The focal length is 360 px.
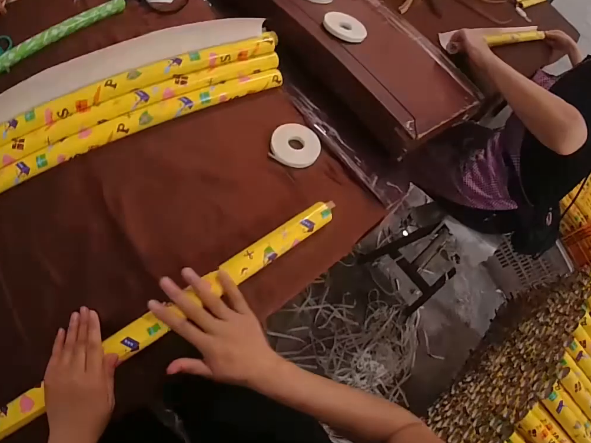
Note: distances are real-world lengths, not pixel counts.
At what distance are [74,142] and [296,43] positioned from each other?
1.346 ft

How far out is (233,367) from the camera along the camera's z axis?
0.376m

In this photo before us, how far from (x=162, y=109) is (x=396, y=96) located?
36.9 centimetres

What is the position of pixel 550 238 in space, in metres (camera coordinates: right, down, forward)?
(0.741, 0.055, 0.862)

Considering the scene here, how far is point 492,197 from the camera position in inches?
31.57

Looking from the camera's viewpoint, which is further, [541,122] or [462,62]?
[462,62]

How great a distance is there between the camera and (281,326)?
1189 millimetres

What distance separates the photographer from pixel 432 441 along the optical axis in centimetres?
33.8

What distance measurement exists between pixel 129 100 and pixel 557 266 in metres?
1.657

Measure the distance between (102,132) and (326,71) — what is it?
1.224ft

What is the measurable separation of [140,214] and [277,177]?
7.65 inches

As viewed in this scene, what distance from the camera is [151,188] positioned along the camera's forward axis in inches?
17.81

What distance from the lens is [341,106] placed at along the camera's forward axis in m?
0.575

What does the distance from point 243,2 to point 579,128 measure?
677 millimetres

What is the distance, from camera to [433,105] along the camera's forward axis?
0.569m

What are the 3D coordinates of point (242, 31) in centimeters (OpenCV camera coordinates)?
(-9.2, -31.6, 54.3)

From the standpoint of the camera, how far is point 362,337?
1242 millimetres

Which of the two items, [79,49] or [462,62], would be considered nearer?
[79,49]

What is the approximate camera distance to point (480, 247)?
0.904 metres

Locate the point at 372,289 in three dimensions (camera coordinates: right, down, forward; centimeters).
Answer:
(29.1, 26.0, 134.2)
